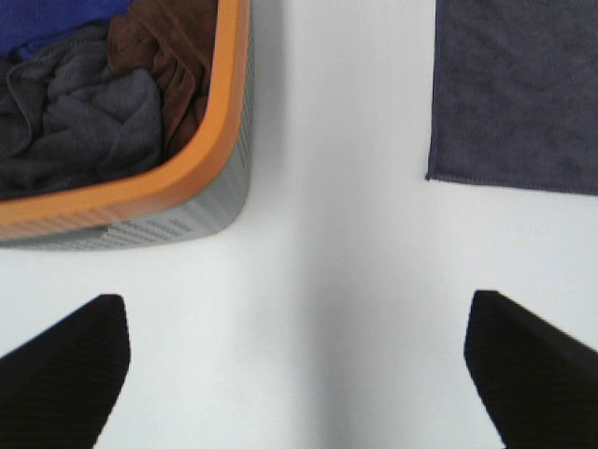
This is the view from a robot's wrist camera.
Question: What's the range from the camera to the point at (x=225, y=259)? (Unit: millimetres)
Answer: Its depth is about 367 mm.

Question: What's the range from the camera to the point at (x=204, y=341)? (Unit: millimetres)
Answer: Its depth is about 352 mm.

Question: What's the range from the camera to the point at (x=45, y=389)? (Unit: millimetres)
Answer: Its depth is about 83 mm.

